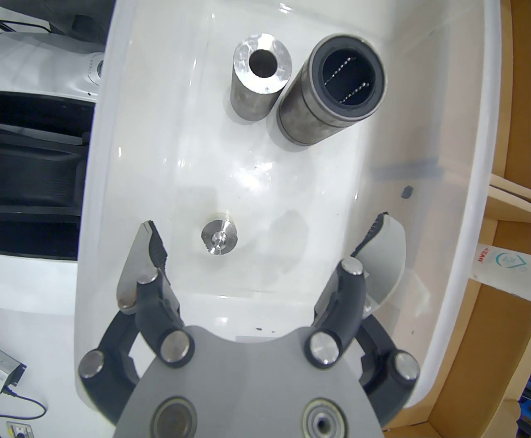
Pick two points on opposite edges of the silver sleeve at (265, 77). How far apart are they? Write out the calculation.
Physical size: about 3.7 cm
Edge pixels: (232, 75), (288, 79)
Apparent size = sqrt((288 - 232)^2 + (79 - 75)^2) = 56 px
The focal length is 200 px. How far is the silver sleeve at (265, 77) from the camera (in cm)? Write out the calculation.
Depth = focal length * physical size / apparent size = 200 * 3.7 / 56 = 13.2 cm
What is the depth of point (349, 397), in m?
0.05
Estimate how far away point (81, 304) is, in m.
0.08
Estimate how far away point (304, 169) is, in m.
0.19
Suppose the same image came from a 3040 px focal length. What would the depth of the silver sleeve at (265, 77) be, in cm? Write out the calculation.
Depth = focal length * physical size / apparent size = 3040 * 3.7 / 56 = 200.9 cm
